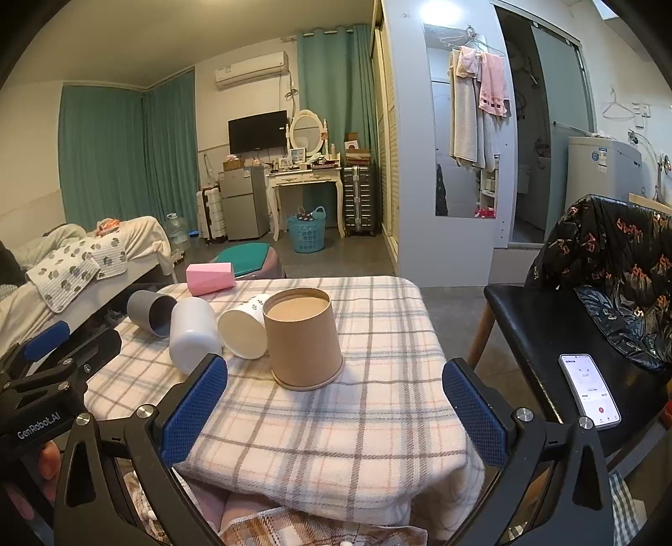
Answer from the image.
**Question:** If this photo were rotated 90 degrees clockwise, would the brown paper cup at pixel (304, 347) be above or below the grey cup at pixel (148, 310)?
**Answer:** below

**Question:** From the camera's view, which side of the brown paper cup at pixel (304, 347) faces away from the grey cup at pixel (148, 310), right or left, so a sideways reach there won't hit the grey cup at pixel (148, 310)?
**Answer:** right

